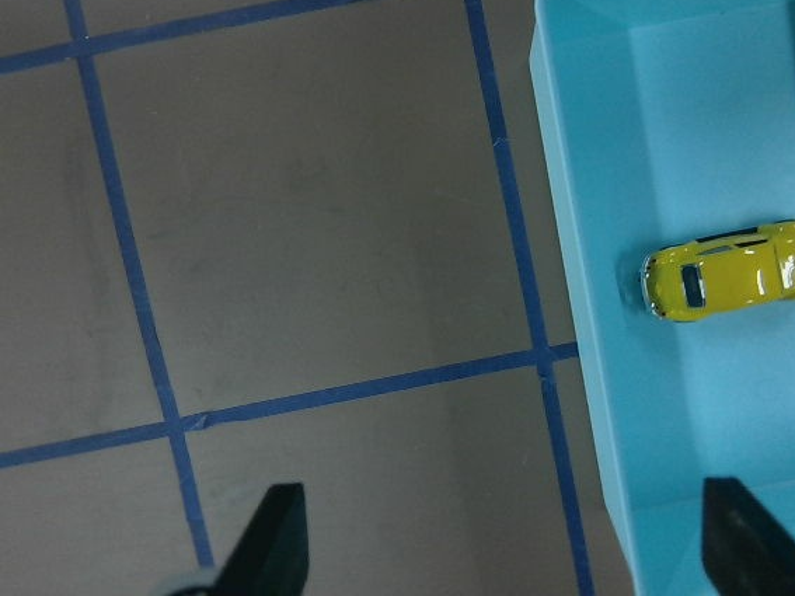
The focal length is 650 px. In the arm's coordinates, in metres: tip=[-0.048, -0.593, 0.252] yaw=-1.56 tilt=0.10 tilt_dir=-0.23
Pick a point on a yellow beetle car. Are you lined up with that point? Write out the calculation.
Yellow beetle car: at (705, 276)
Going straight down, the gripper lands at: (463, 344)
Error right in the picture ≈ 0.136 m
Error up in the picture ≈ 0.042 m
Picture right, in the arm's axes = (cos(yaw), sin(yaw)) = (cos(-1.56), sin(-1.56)) = (0.011, -1.000)
Picture up, in the arm's axes = (-sin(yaw), cos(yaw)) = (1.000, 0.011)
Move = error right * picture right + error up * picture up = 0.136 * (0.011, -1.000) + 0.042 * (1.000, 0.011) = (0.043, -0.136) m
Target = tip + move = (-0.048, -0.593) + (0.043, -0.136) = (-0.005, -0.729) m
Length of the move = sqrt(0.043^2 + (-0.136)^2) = 0.143 m
Lined up (within 0.02 m)? 0.143 >= 0.02, so no
